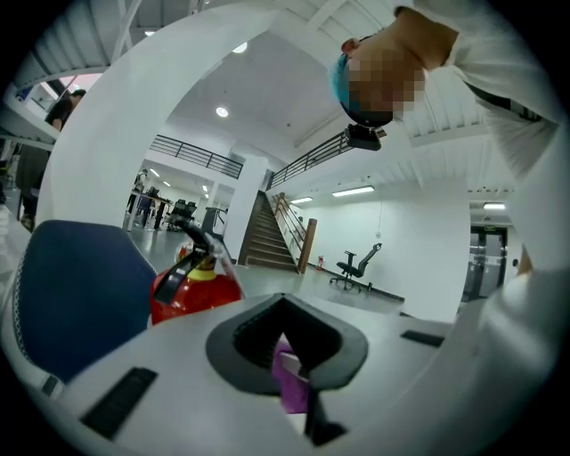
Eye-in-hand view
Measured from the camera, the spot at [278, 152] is 6.31 meters away.
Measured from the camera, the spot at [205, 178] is 5.06 meters away.
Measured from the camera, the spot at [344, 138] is 2.71 meters away.
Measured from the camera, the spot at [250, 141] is 5.65 meters away.
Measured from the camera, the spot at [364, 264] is 2.34 meters away.
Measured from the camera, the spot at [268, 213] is 4.50 meters away.
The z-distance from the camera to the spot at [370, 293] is 2.16 meters.
